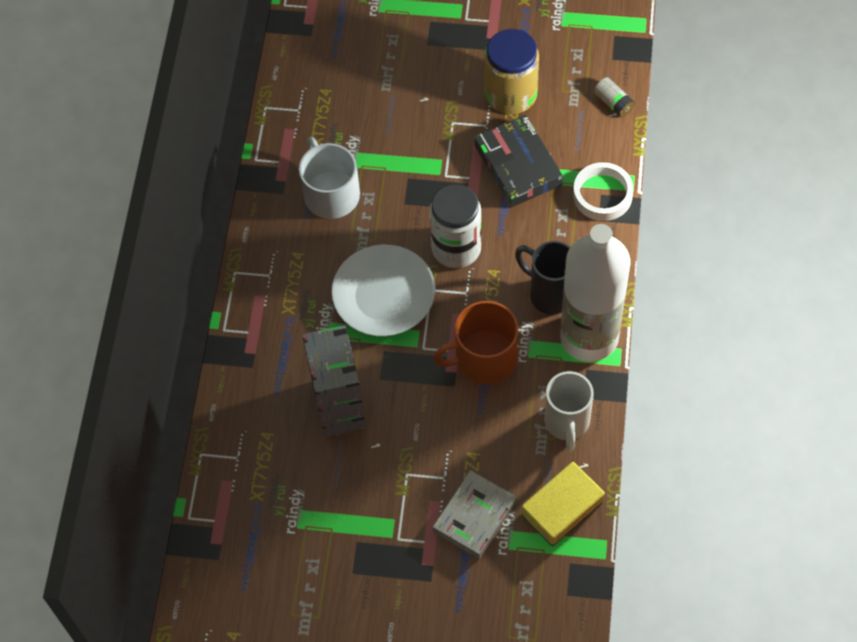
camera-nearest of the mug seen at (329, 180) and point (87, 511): Point (87, 511).
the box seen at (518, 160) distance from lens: 2.8 m.
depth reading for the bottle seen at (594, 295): 2.5 m.
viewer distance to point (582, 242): 2.5 m.
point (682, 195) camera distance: 3.6 m.
